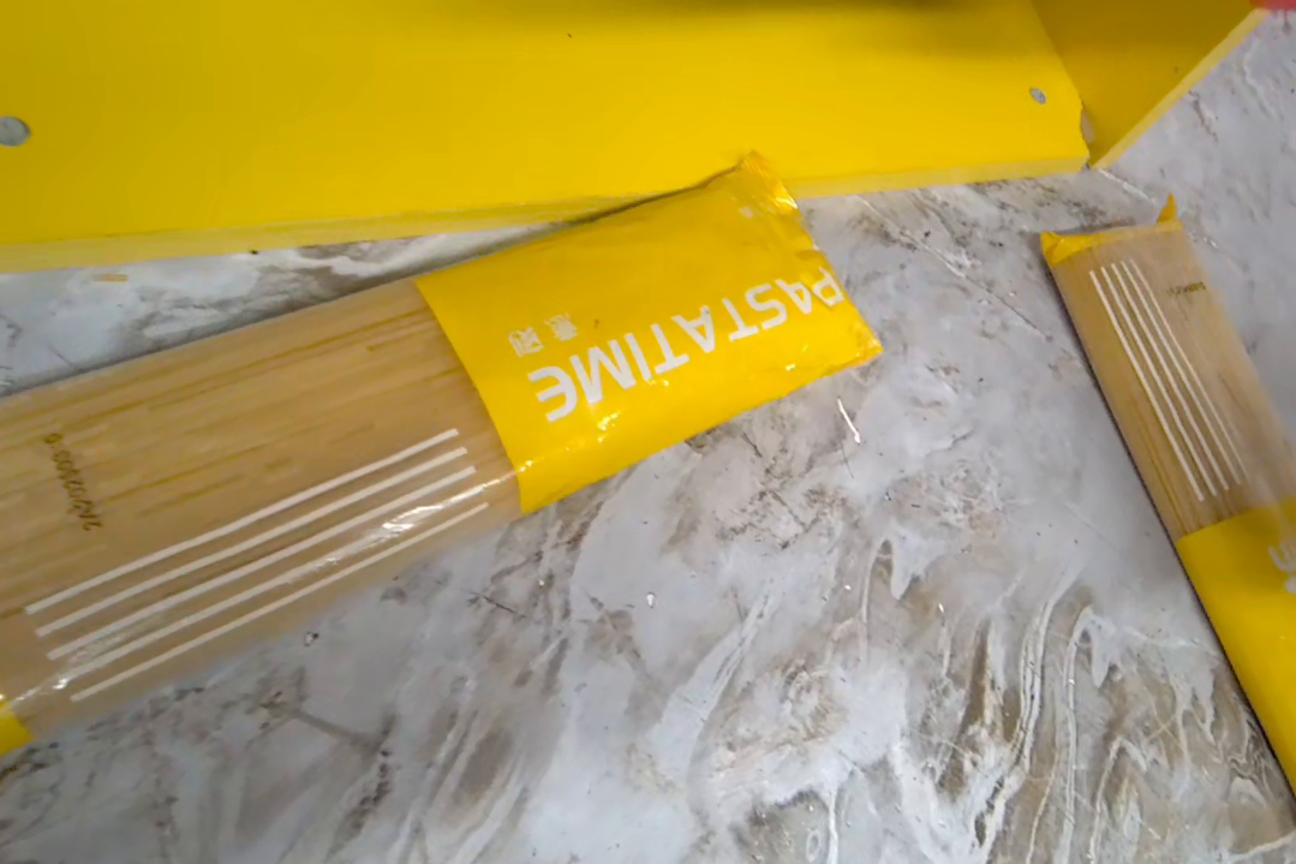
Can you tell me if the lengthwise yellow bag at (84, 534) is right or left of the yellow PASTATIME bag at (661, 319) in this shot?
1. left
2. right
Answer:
1.
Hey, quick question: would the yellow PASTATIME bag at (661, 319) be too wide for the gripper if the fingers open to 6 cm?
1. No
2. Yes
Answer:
2.
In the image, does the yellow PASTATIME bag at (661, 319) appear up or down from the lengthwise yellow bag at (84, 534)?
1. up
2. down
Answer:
1.
